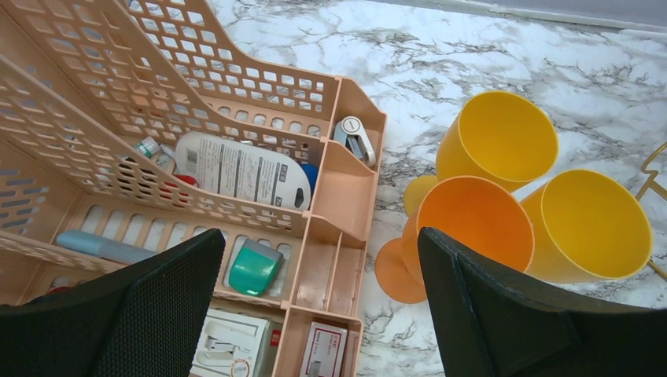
If the robot picked up the orange disc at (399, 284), which horizontal direction would it need to carry it to reach the peach organizer at (123, 74)?
left
To get the orange disc to the peach organizer at (123, 74), which way does it have to go in the frame: down or up?
up
